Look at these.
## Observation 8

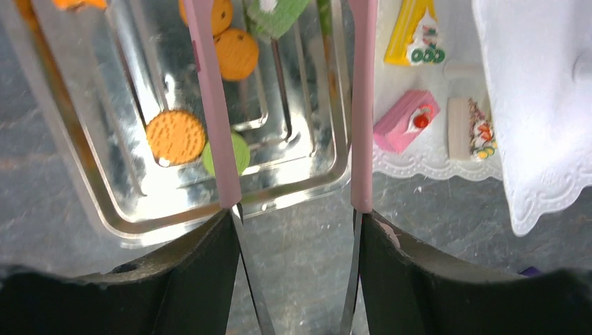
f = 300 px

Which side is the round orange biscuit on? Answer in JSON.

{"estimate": "left"}

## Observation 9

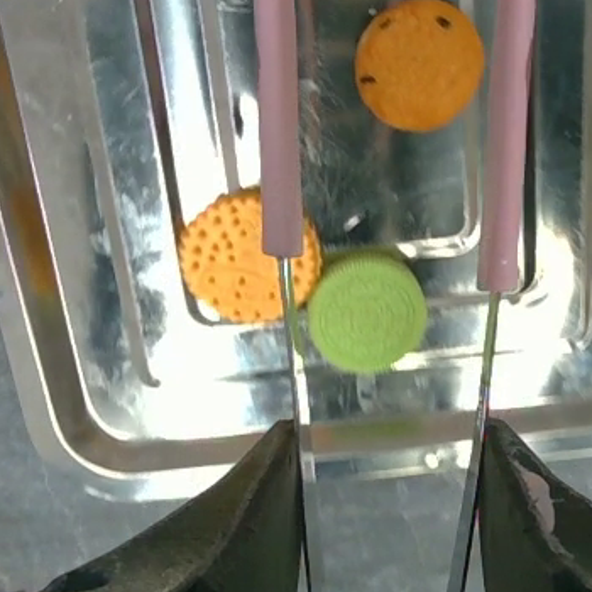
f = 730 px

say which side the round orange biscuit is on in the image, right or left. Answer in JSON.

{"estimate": "right"}

